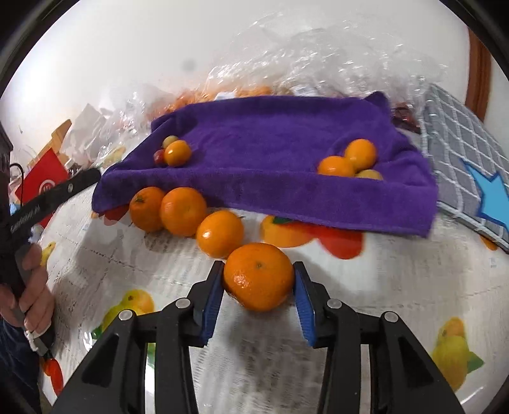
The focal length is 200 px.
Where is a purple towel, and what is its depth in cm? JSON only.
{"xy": [270, 134], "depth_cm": 24.7}
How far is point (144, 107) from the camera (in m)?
0.327
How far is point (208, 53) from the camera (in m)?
0.344
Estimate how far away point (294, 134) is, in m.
0.240
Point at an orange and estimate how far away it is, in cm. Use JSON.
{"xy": [259, 277], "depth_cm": 9.8}
